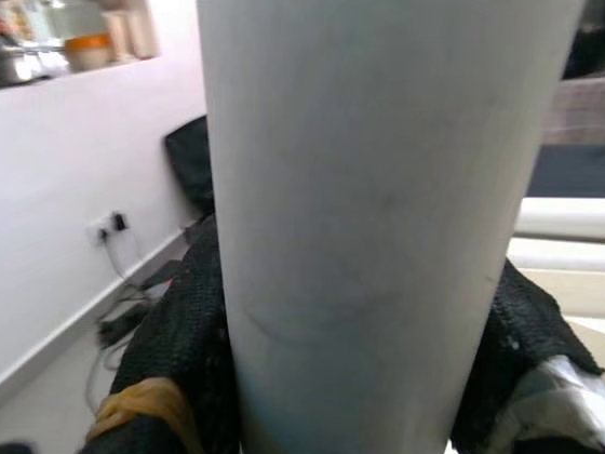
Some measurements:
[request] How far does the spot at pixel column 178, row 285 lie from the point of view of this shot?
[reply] roughly 2.7 inches
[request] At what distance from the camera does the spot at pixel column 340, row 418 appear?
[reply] roughly 2.3 inches
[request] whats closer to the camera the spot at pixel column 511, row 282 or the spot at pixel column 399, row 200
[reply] the spot at pixel column 399, row 200
